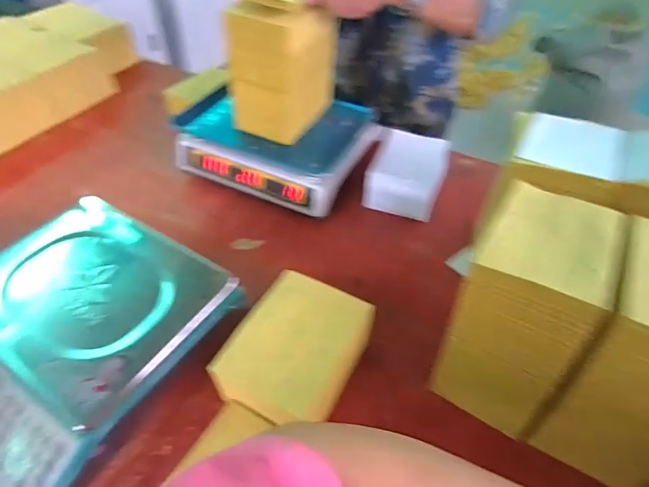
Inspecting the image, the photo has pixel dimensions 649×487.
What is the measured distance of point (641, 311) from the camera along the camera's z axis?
37.5cm

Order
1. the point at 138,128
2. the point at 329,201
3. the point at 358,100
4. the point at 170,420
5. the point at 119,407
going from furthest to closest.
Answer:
1. the point at 358,100
2. the point at 138,128
3. the point at 329,201
4. the point at 170,420
5. the point at 119,407

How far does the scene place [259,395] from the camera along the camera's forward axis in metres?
0.474

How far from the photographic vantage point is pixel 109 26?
3.634 ft

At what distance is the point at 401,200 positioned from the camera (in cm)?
76.2

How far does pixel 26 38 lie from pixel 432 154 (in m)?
0.995

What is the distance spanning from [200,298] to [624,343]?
0.461 meters

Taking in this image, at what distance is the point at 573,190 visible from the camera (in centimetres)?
52.8

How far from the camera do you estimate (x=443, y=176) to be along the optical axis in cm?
82.0

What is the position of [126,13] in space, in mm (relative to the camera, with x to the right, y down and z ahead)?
(-1050, -1216, 2219)

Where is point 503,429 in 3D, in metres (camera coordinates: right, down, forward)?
(0.217, 0.226, 0.508)

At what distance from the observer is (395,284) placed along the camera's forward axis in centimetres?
65.3

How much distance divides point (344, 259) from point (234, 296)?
21.3cm

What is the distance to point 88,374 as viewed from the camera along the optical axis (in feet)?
1.463

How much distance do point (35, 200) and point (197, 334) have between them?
49.9cm

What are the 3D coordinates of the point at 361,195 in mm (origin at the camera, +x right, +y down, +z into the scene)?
(69, -90, 783)

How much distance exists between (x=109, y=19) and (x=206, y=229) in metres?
0.802

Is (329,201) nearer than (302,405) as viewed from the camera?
No

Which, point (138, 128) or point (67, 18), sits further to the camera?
point (67, 18)

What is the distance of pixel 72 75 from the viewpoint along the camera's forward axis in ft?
3.278

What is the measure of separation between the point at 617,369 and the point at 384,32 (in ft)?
2.660

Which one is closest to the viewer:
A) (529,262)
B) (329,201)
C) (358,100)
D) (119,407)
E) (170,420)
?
(529,262)

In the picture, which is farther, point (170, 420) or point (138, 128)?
point (138, 128)
